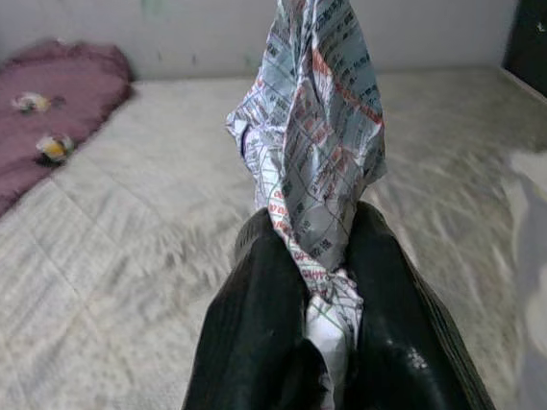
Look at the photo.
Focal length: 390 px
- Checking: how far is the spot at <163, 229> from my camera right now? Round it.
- 27 in
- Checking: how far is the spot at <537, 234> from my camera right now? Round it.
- 19 in
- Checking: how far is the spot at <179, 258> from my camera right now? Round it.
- 25 in
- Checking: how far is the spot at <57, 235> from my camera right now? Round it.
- 27 in
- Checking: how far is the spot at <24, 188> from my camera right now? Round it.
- 32 in
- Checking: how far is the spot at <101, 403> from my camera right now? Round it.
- 18 in
